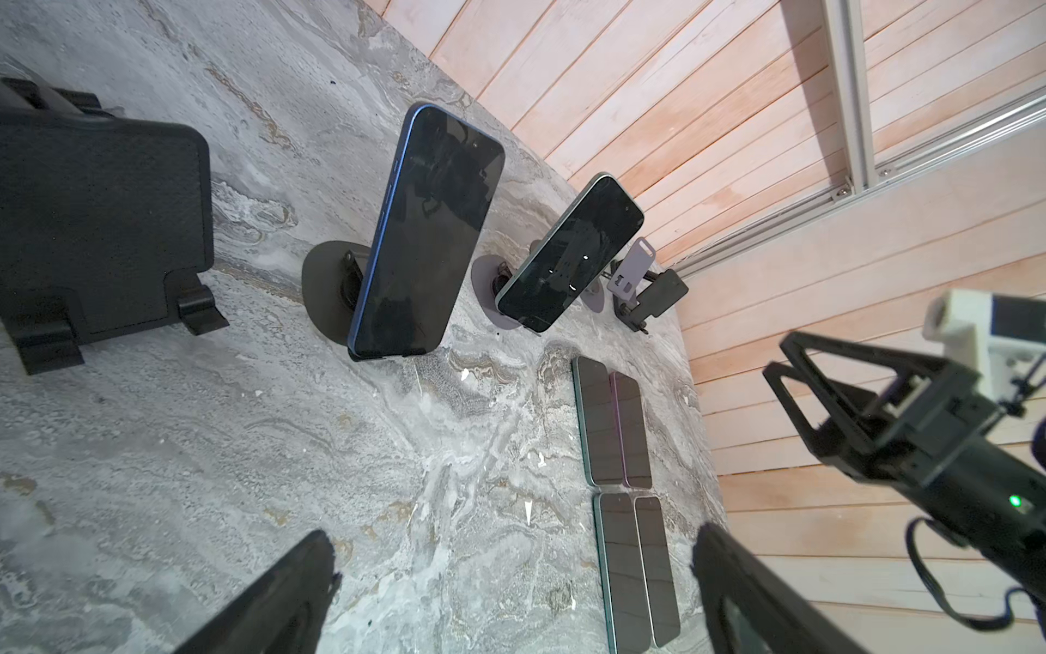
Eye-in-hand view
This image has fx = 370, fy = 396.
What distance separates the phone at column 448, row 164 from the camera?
Its depth is about 20.5 cm.
